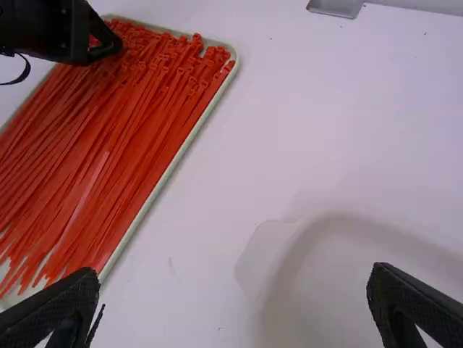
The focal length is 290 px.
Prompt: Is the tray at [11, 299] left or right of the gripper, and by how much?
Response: 0.229 meters left

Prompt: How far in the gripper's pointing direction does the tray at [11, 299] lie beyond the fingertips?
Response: approximately 0.135 meters

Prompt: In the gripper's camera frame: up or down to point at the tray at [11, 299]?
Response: down

